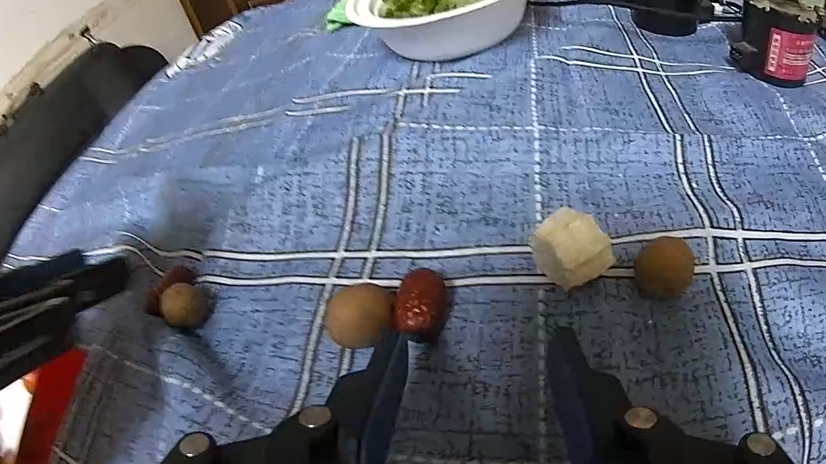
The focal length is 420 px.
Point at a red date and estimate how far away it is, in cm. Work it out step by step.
Location: (421, 309)
Edge pixels: (416, 341), (426, 268)
Size in pixels = √((426 - 416)² + (341 - 268)²) = 74 px
Actual size ≈ 2.6 cm
Distance from the camera = focal length · actual size / size in pixels = 420 · 2.6 / 74 = 14.8 cm
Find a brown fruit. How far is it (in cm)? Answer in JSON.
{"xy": [358, 314], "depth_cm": 13.3}
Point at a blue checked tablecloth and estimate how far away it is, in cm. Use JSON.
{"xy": [615, 128], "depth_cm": 18.8}
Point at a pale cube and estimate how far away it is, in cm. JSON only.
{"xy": [571, 247], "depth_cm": 13.2}
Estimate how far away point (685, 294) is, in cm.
13.4
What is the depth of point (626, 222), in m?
0.158
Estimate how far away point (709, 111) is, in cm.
19.5
